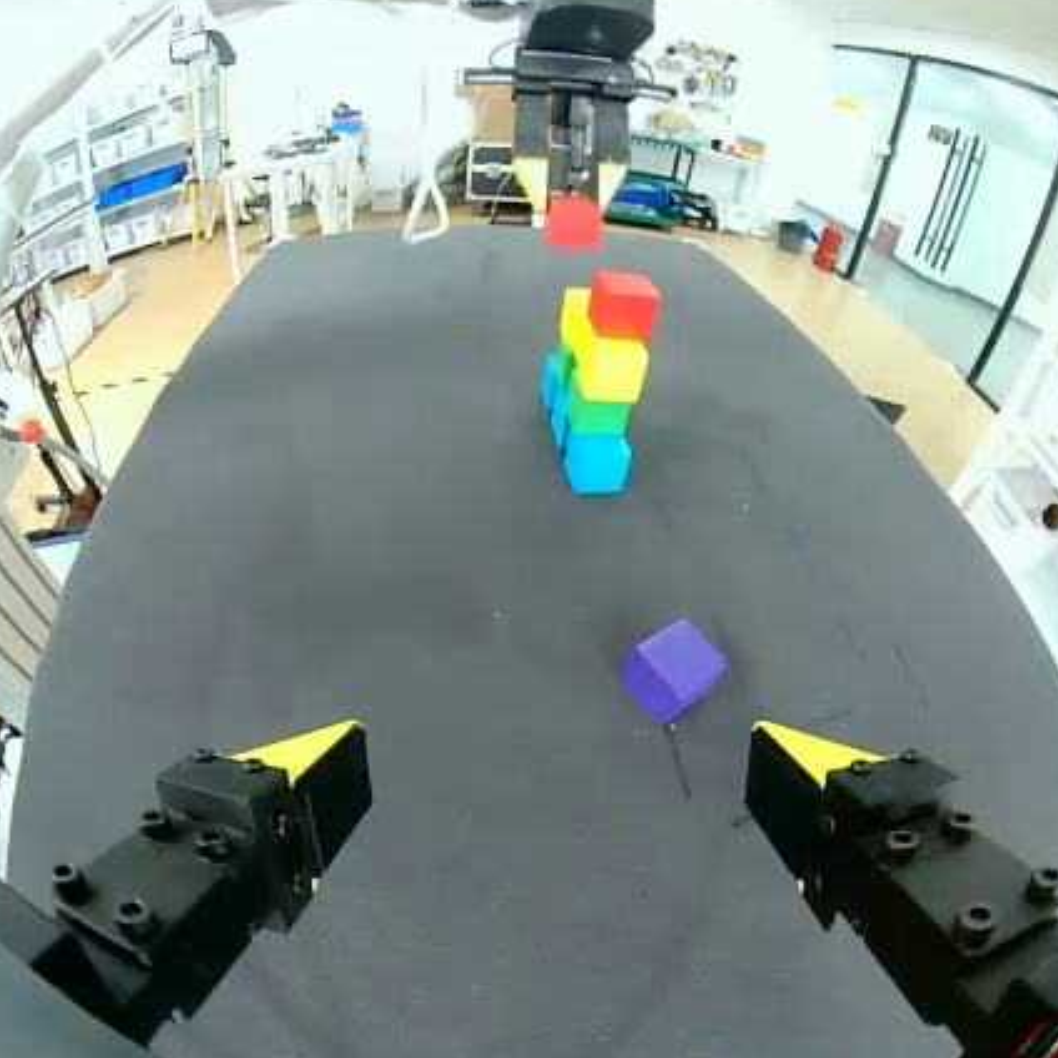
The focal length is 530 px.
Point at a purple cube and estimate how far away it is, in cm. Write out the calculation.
Location: (672, 667)
Opposite edges: (641, 705), (706, 639)
Size in the image = √((706 − 641)² + (705 − 639)²) = 93 px
True size ≈ 4.0 cm
Depth = focal length × true size ÷ size in the image = 530 × 4.0 ÷ 93 = 22.8 cm
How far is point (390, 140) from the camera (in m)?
2.889
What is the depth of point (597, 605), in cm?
26.2
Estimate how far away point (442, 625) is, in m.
0.242
